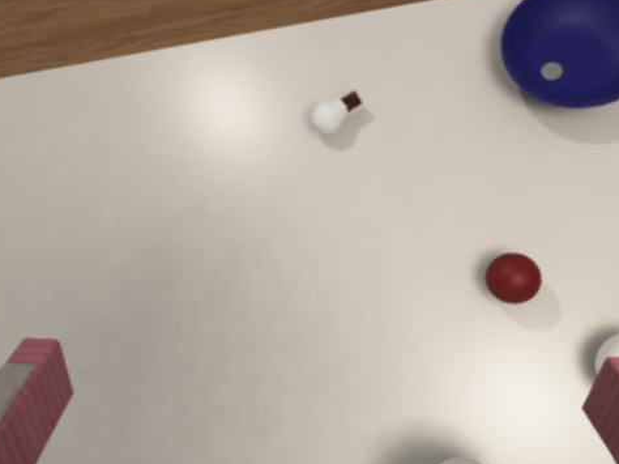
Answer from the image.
The axial distance from the jaws to the bulb seen at (x=333, y=113) is 38.5 centimetres.
The axial distance from the jaws to the ball seen at (x=513, y=279) is 23.8 centimetres.
The axial distance from the jaws to the point at (x=263, y=450) is 20.7 centimetres.
The axial distance from the jaws to the point at (x=573, y=182) is 31.9 centimetres.
From the hand's current position, the bulb seen at (x=333, y=113) is to the right.
